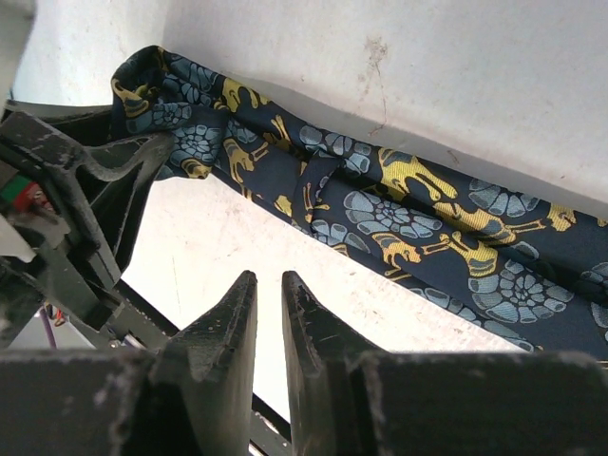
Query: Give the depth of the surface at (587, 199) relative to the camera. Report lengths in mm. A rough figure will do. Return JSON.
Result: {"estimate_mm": 164}
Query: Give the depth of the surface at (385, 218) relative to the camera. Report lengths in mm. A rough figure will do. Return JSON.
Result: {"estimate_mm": 198}
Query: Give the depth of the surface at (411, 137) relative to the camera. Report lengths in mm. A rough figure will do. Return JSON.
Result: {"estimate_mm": 187}
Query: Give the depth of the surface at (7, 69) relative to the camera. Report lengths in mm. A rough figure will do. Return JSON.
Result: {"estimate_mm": 68}
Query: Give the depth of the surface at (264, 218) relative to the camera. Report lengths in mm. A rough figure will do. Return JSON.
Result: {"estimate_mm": 251}
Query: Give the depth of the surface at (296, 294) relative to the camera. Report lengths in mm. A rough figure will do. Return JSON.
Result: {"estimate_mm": 114}
